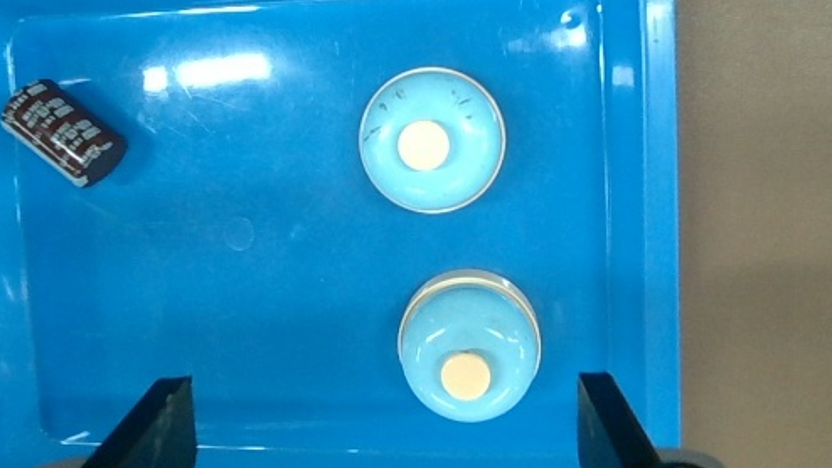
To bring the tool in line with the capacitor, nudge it left.
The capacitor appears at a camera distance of 28.8 centimetres.
